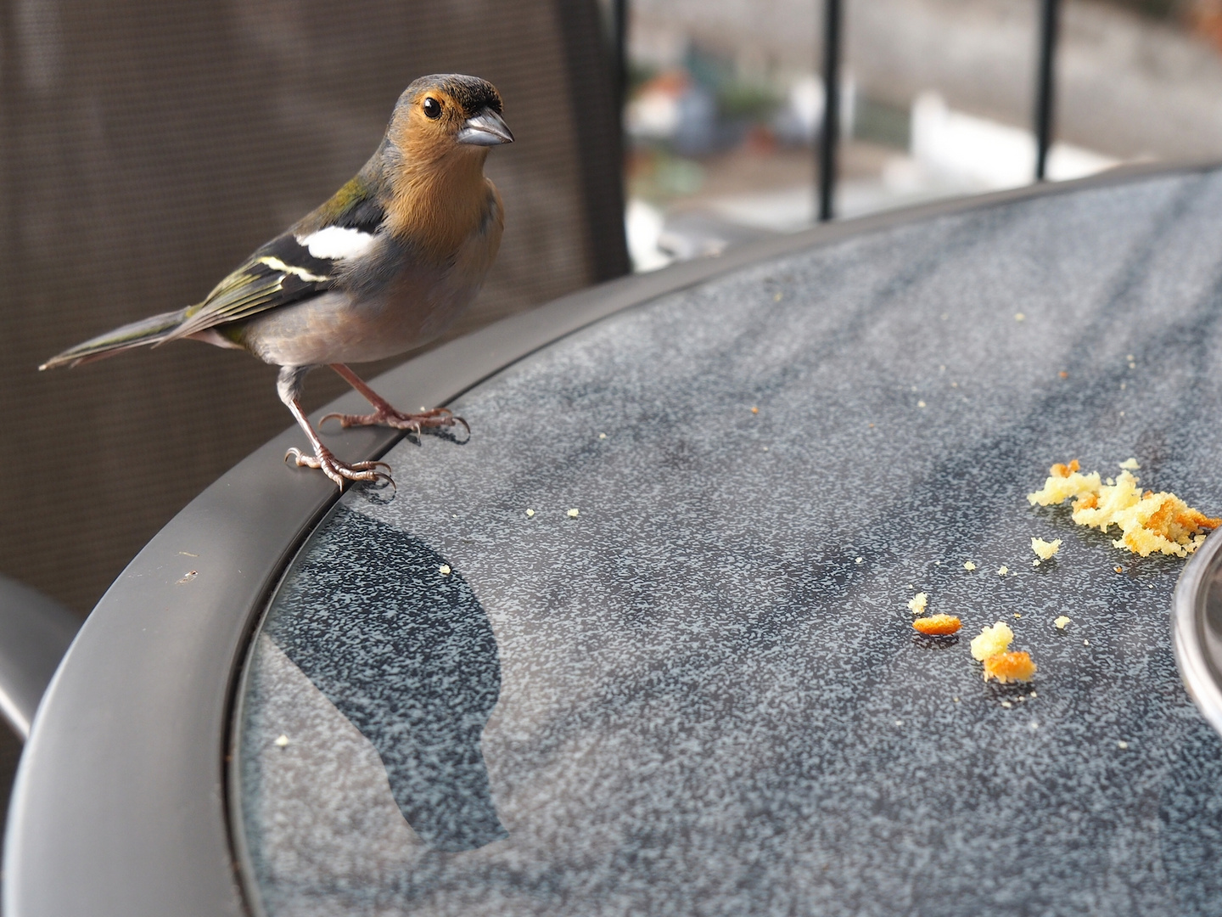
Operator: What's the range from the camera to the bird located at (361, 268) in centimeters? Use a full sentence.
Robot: The photo places the bird located at (361, 268) at a depth of 49.3 centimeters.
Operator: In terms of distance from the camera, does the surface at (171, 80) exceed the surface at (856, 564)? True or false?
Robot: True
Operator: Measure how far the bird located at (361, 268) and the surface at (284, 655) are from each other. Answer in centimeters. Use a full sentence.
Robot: The vector from the bird located at (361, 268) to the surface at (284, 655) has a length of 11.5 centimeters.
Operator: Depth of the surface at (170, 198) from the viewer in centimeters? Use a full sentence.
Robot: The surface at (170, 198) sits 69.7 centimeters from the camera.
